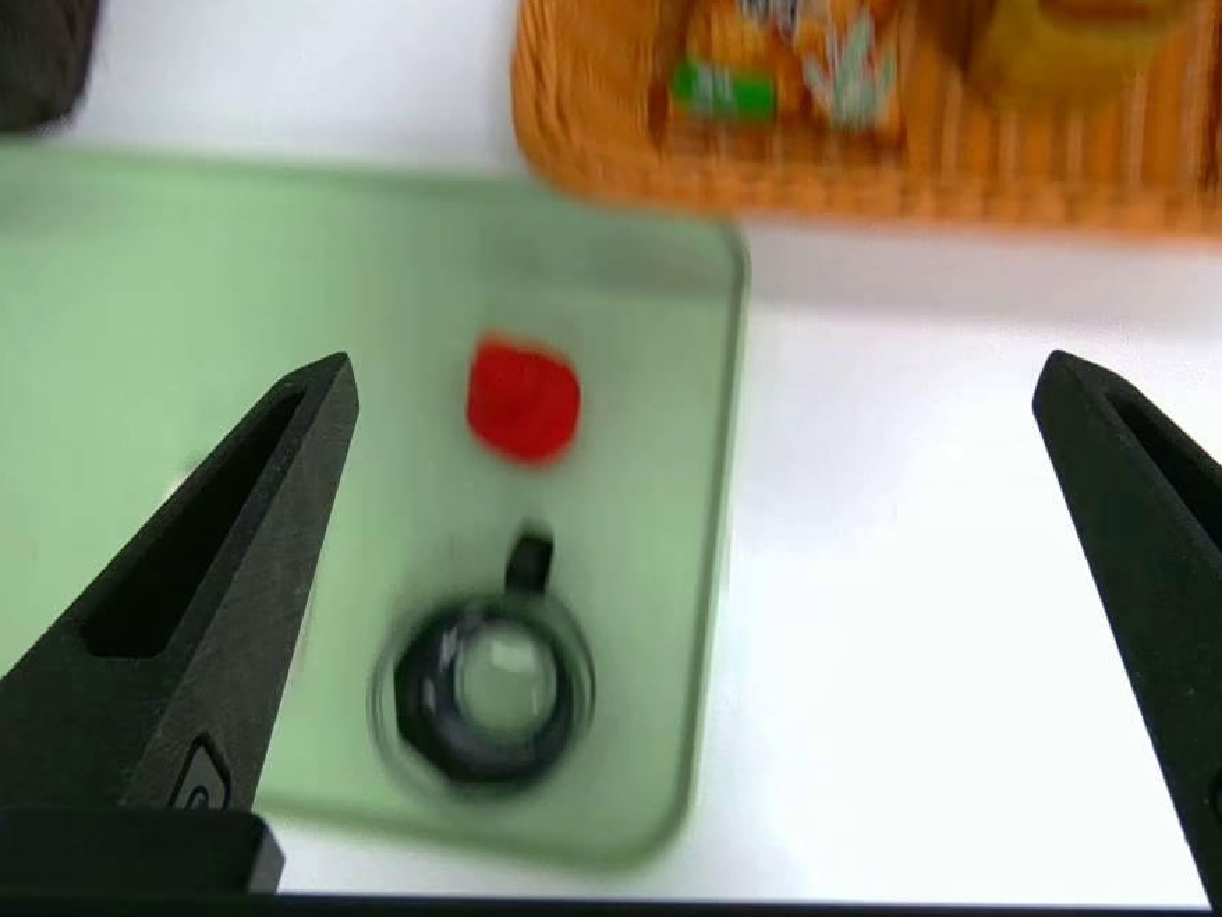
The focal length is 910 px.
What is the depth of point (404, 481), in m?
0.377
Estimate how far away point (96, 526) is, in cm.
38.8
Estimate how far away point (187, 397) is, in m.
0.392
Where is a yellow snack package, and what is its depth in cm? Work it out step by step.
Pixel: (790, 57)
Edge pixels: (690, 24), (896, 24)
Size in pixels = 896 - 690 = 206 px
Physical size ≈ 7.3 cm
Depth = focal length * physical size / size in pixels = 910 * 7.3 / 206 = 32.2 cm
